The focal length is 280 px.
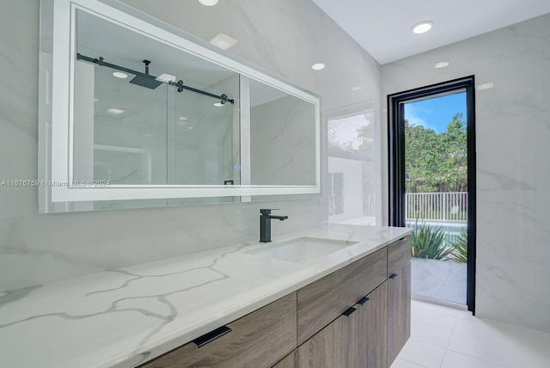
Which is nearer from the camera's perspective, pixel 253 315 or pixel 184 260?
pixel 253 315

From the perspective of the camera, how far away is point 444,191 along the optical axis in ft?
8.95

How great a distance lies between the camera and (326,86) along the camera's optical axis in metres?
2.15

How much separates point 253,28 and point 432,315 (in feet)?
9.06

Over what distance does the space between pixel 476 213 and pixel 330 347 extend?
2.22 meters

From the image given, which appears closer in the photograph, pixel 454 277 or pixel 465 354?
pixel 465 354

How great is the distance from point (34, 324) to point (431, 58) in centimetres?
338

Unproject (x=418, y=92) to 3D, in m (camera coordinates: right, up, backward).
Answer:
(1.49, 0.95, -2.89)

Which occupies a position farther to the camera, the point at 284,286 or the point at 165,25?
the point at 165,25

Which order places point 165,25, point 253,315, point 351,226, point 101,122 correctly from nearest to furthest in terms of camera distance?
point 253,315 → point 101,122 → point 165,25 → point 351,226

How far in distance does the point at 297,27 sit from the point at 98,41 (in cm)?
132

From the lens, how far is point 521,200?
2301mm

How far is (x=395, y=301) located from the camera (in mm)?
1663

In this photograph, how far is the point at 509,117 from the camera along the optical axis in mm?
2359

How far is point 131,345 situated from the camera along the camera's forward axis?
488 millimetres

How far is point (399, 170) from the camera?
304cm

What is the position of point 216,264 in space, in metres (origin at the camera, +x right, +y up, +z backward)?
(-0.21, -0.29, -1.02)

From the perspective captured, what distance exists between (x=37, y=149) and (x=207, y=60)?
752mm

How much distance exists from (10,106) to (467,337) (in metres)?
2.98

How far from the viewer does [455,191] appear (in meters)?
2.67

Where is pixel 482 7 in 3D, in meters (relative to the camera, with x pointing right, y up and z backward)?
(1.58, 1.35, -2.13)

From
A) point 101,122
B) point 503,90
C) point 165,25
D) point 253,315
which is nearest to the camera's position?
point 253,315

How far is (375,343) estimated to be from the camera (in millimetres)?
1403
